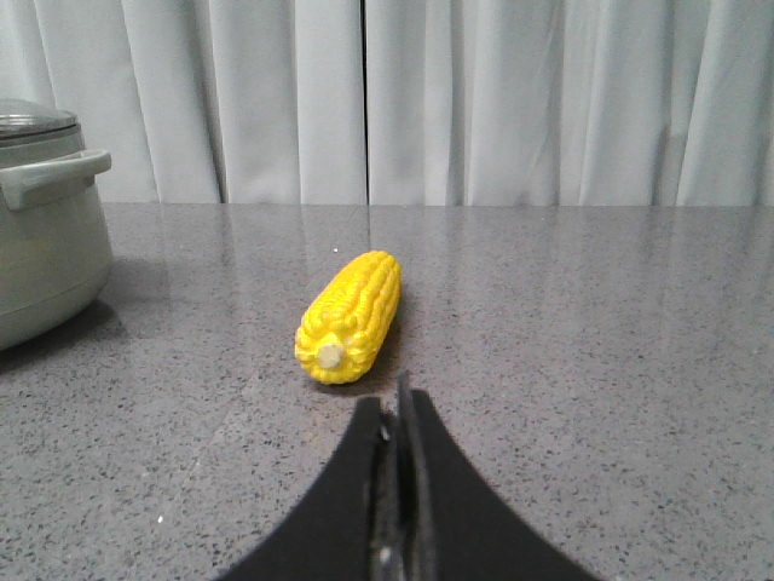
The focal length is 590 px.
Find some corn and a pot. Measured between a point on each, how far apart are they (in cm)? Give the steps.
Corn: pixel (342, 332), depth ≈ 32.2 cm
Pot: pixel (55, 245), depth ≈ 38.4 cm
Gap across the image ≈ 19.4 cm
Depth gap = 38.4 − 32.2 = 6.2 cm
Straight-line distance = √(gap across the image² + depth gap²) = √(19.4² + 6.2²) = 20.4 cm
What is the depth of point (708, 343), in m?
0.39
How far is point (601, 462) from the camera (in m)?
0.28
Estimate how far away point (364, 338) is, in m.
0.32
